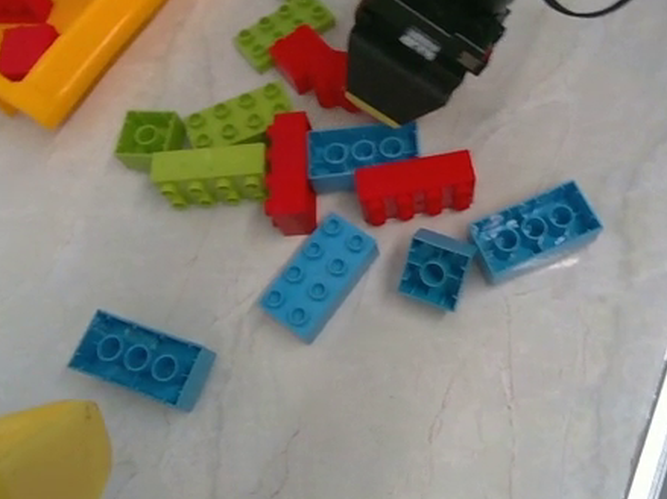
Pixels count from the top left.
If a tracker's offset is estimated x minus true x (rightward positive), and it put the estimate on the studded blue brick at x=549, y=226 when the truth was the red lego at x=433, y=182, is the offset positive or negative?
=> Positive.
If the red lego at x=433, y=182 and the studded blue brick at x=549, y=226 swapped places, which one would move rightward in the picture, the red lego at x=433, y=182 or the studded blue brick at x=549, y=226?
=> The red lego.
